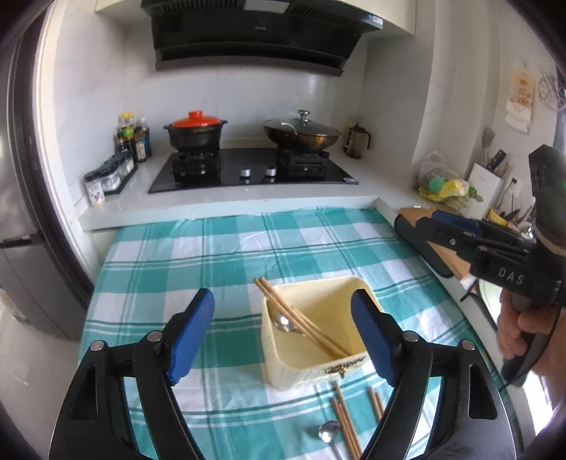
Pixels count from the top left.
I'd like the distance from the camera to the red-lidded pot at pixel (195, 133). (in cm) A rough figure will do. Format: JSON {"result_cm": 65}
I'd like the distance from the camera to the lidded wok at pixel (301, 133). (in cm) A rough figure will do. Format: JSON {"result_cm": 69}
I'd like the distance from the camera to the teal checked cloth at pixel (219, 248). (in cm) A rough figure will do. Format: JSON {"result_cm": 52}
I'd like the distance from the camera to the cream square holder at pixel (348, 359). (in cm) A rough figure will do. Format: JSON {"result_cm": 22}
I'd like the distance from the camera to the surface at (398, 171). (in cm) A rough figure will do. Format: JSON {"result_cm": 86}
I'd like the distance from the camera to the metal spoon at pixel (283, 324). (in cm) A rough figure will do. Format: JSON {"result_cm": 29}
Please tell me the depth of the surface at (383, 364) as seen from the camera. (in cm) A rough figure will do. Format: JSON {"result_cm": 8}
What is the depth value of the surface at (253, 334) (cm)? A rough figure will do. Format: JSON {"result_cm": 35}
